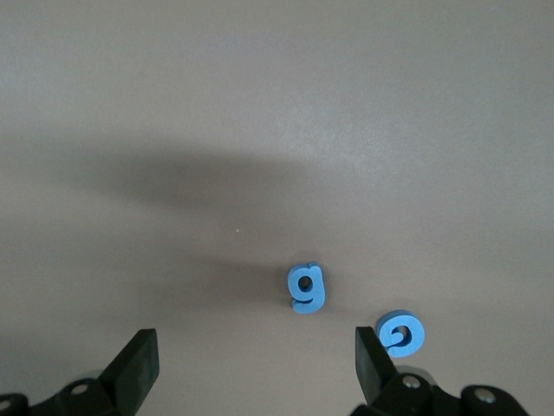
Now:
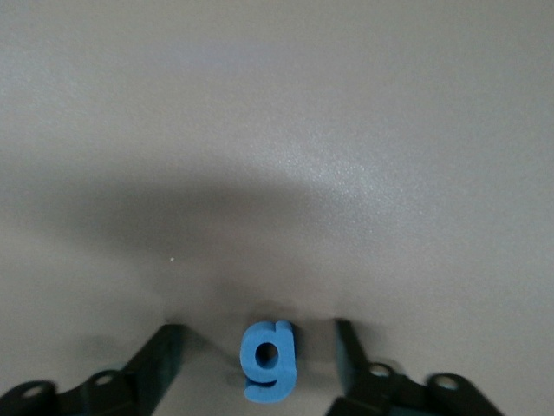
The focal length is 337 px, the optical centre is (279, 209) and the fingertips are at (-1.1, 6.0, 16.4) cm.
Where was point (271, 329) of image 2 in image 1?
[307, 267]
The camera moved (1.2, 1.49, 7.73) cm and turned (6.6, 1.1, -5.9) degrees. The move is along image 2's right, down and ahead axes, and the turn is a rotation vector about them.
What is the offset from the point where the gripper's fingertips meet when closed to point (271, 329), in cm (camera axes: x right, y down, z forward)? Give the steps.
Same point in image 1: (307, 267)
Lens distortion: small
Corrected for the turn = (307, 267) rotated by (-6.6, -1.1, 5.9) degrees = (293, 310)
Disparity in x = 293 - 271 = 22 px
Pixels from centre = 293 - 279 = 14 px
Depth = (focal length × move right - pixels from centre × move ahead) / disparity = (337 × 1.2 - 14 × 7.73) / 22 = (404.4 - 108.22) / 22 = 296.18 / 22 = 13.5 cm
Right of the camera = (x - centre x) × depth / focal length = (271 - 279) × 13.5 / 337 = -0.3 cm
Down from the camera = (y - centre y) × depth / focal length = (329 - 209) × 13.5 / 337 = 4.8 cm
Offset = (right, down, depth) - fingertips = (-0.3, 4.8, 13.5) - (-1.1, 6.0, 16.4) = (0.8, -1.2, -2.9) cm
If I closed now, would that point be between the fingertips? maybe
